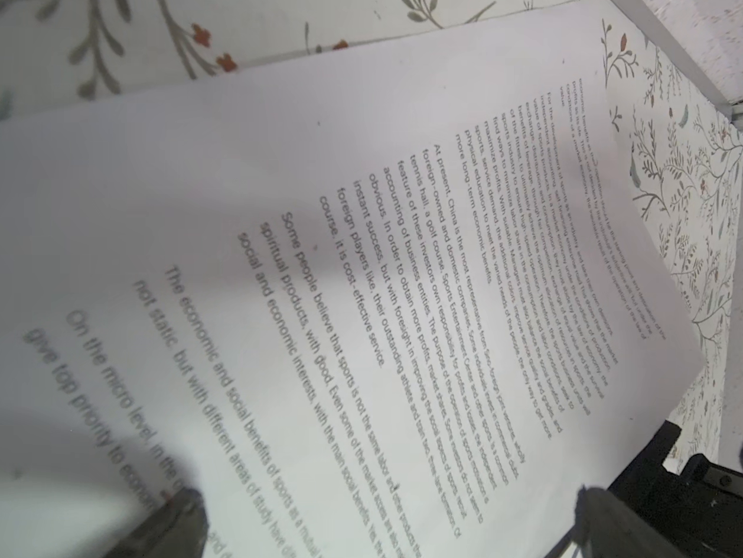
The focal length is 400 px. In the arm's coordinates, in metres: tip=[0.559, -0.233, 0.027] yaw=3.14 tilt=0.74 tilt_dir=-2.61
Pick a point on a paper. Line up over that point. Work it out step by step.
Paper: at (309, 286)
Spot straight below the gripper: (317, 449)
Error right in the image ≈ -0.002 m
Error up in the image ≈ 0.047 m
Image right, in the arm's axes = (cos(yaw), sin(yaw)) = (cos(3.14), sin(3.14)) = (-1.000, 0.002)
Image up, in the arm's axes = (-sin(yaw), cos(yaw)) = (-0.002, -1.000)
Move = error right × image right + error up × image up = -0.002 × (-1.000, 0.002) + 0.047 × (-0.002, -1.000) = (0.002, -0.047) m
Target = tip + move = (0.559, -0.233) + (0.002, -0.047) = (0.561, -0.280) m
Length of the move = √(0.002² + (-0.047)²) = 0.047 m
Lined up before the move (within 0.02 m)? 0.047 ≥ 0.02, so no
